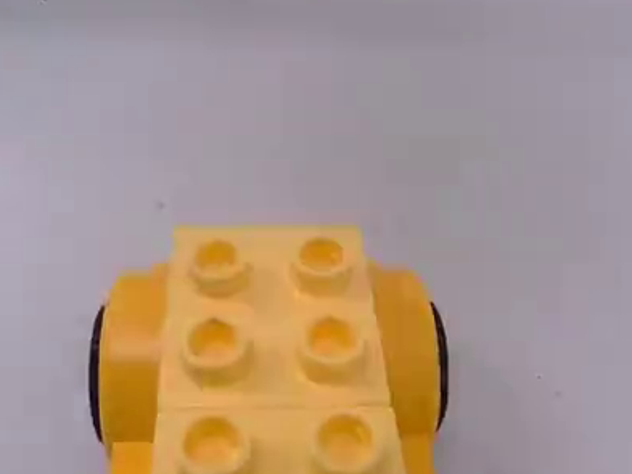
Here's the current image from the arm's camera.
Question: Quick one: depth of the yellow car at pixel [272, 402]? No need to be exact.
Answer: 8 cm

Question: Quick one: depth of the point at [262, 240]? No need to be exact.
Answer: 10 cm

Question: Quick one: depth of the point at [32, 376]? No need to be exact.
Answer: 13 cm

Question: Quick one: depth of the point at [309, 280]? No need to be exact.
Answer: 9 cm

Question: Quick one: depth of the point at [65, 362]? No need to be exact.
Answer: 13 cm

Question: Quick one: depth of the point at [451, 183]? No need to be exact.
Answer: 18 cm

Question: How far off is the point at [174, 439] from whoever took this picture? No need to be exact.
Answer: 8 cm

